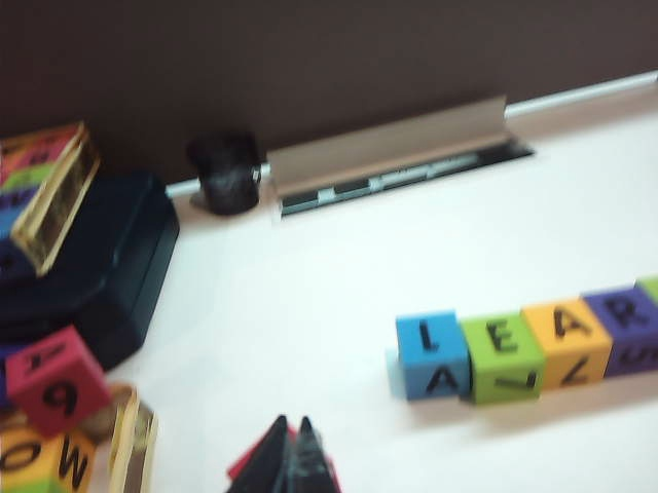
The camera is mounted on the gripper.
### If the image were wrongly displayed as its mirror image, which way would one look from the yellow block at (574, 341) to find the blue block at (433, 348), right or left?
right

### Tap the red cube at (56, 380) on its side nearest the blue block at (433, 348). Does it scoot right or left as the camera sees it?
left

### Sliding the red cube at (56, 380) toward the yellow block at (574, 341)? Push it left or right, as the camera sees it?
right

